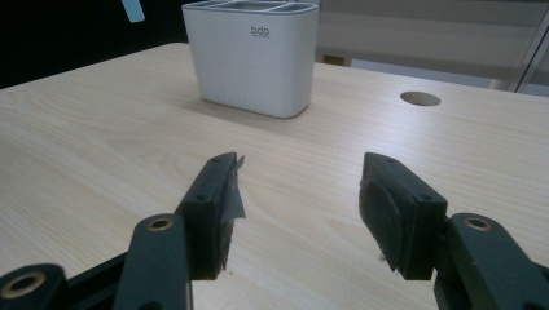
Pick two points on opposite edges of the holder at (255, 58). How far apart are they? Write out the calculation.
Real size ~ 14.4 cm
Edge pixels: (192, 54), (313, 60)
Apparent size = sqrt((313 - 192)**2 + (60 - 54)**2) = 121 px
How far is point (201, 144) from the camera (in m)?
0.285
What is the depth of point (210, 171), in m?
0.088
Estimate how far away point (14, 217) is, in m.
0.206
